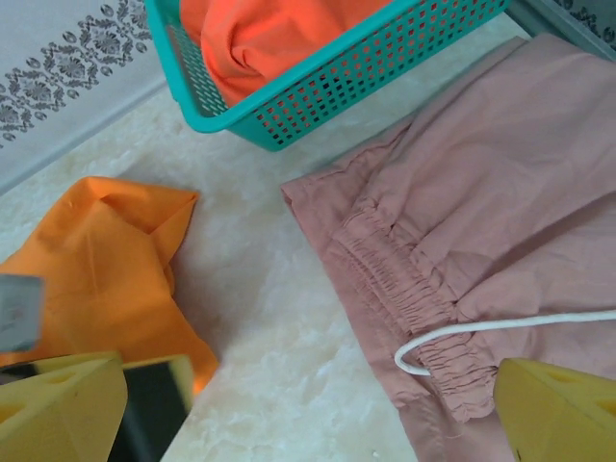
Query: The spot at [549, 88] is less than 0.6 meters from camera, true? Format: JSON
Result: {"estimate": true}
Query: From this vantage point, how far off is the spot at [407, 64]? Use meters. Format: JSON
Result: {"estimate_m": 0.363}
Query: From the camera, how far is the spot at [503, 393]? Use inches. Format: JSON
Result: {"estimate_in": 3.6}
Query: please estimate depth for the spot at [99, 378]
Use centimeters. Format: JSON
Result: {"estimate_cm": 8.3}
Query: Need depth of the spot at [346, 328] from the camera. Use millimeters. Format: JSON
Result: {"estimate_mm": 313}
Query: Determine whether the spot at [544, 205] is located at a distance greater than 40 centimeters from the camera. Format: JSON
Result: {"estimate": false}
